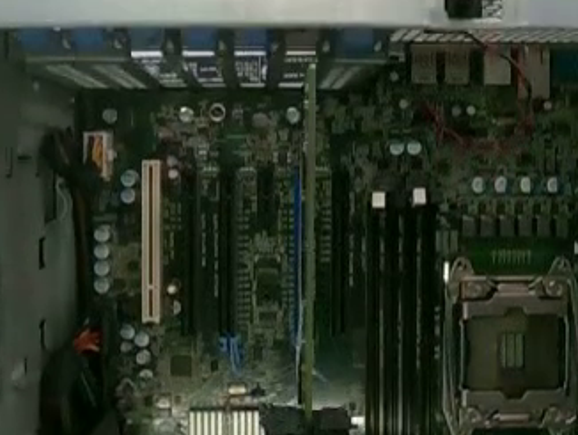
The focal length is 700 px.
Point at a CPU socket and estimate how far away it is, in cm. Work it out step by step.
Location: (511, 329)
Endpoints: (512, 278), (515, 427)
Apparent size = sqrt((515 - 512)^2 + (427 - 278)^2) = 149 px
True size ≈ 8.2 cm
Distance = focal length * true size / apparent size = 700 * 8.2 / 149 = 38.5 cm
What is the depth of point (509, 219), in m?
0.382
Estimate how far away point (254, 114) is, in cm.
38.4
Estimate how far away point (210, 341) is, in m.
0.383
